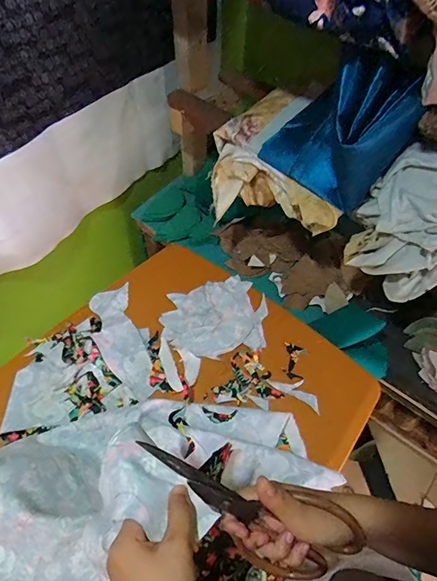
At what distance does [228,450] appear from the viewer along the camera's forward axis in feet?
1.295

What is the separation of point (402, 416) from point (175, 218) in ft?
2.261

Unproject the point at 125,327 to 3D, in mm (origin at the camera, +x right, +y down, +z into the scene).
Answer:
(-153, 63, 661)

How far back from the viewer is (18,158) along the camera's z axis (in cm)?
68.6

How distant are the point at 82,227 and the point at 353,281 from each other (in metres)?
0.681

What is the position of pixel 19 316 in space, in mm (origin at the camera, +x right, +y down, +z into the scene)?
(-474, 64, 959)

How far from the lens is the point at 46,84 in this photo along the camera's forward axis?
2.222ft

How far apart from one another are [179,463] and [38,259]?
640 mm

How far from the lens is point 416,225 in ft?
1.788

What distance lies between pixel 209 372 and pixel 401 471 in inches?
34.68

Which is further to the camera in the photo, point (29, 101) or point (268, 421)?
point (29, 101)

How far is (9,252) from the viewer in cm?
77.0

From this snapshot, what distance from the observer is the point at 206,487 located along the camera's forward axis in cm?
33.5

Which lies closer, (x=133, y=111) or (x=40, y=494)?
(x=40, y=494)

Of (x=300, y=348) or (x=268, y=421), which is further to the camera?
(x=300, y=348)

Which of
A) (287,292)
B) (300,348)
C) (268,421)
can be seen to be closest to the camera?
(268,421)

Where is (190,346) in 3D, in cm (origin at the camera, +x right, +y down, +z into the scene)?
(-4.5, 9.2, 64.6)

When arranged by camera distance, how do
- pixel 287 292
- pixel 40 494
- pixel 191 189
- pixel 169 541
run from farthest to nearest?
pixel 191 189 → pixel 287 292 → pixel 40 494 → pixel 169 541

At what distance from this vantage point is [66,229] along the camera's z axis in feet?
2.790

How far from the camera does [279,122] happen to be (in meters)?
0.648

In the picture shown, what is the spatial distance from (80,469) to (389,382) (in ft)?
1.811

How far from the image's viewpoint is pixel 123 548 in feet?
0.934

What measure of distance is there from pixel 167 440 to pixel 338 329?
1.370ft
